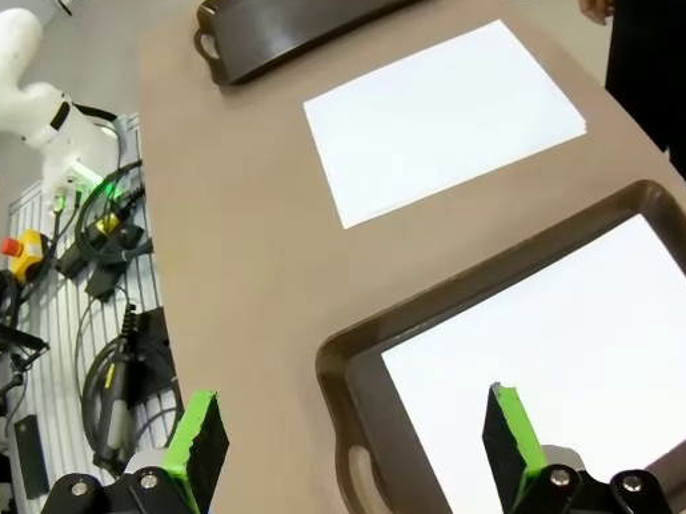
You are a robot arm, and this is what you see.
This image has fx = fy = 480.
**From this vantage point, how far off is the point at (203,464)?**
4.4 in

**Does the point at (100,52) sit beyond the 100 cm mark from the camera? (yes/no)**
Yes

